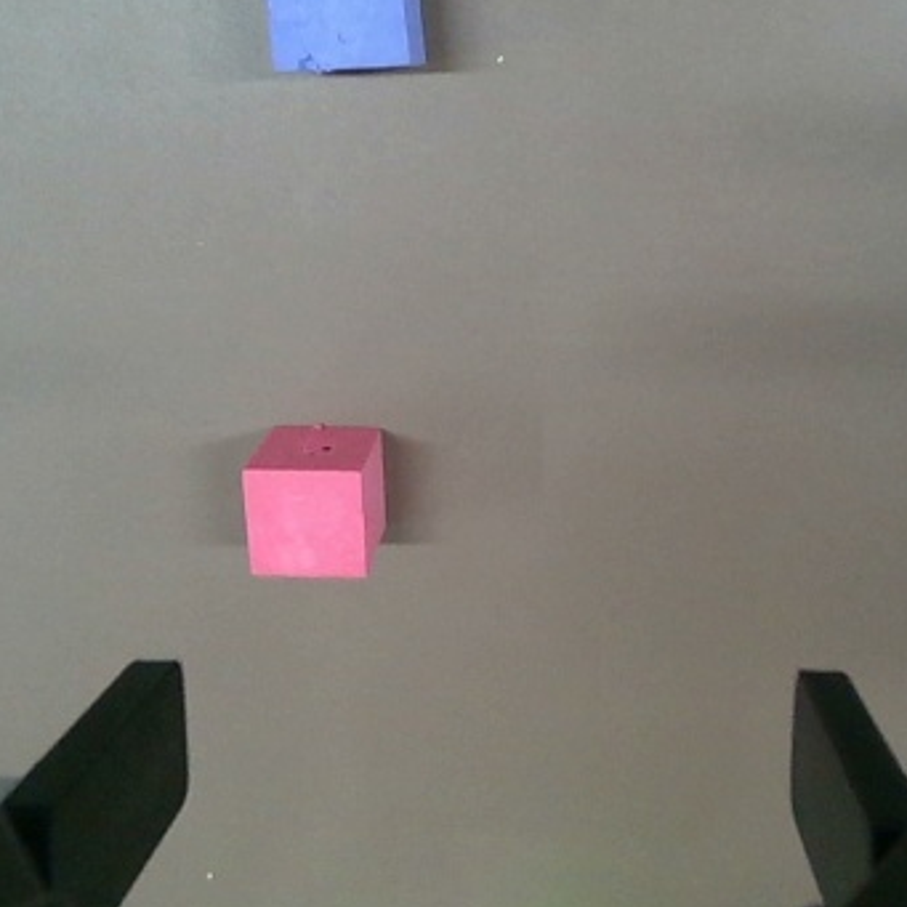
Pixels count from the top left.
Operator: What forward distance along the approach axis separates the fingertips from the block @ column 344, row 6 in cm?
Robot: 30.4 centimetres
Operator: For alignment with the block @ column 344, row 6, is a rightward move of the end effector required? Write 1 for yes and 0 for no.
Robot: 0
